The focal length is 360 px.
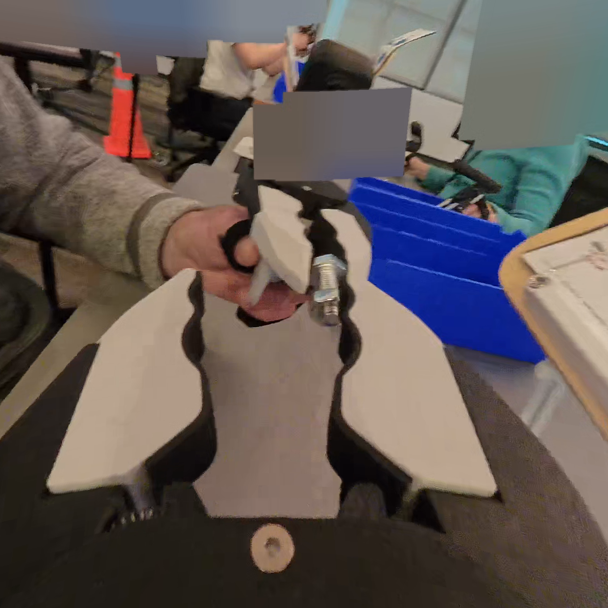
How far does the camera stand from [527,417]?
0.923 ft

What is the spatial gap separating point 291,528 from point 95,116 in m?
3.515

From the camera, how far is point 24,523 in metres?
0.053

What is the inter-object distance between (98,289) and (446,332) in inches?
15.77

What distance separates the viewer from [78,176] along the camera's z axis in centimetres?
34.2

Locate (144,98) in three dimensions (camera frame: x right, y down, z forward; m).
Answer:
(-1.521, -1.929, 3.196)

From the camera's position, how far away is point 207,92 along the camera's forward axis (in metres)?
1.994

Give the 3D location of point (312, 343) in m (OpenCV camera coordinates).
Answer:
(0.004, 0.042, 0.396)

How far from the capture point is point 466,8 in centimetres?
416.4

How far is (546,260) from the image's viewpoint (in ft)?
0.903

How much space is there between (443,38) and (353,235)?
5.358 metres

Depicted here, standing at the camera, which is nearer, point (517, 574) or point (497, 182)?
point (517, 574)

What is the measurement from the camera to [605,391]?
185 mm

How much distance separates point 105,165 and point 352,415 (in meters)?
0.393

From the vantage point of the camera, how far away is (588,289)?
0.242 m

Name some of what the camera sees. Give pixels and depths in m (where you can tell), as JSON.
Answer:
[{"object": "orange cone", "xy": [123, 117]}, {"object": "bolt", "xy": [326, 294], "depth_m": 0.158}]
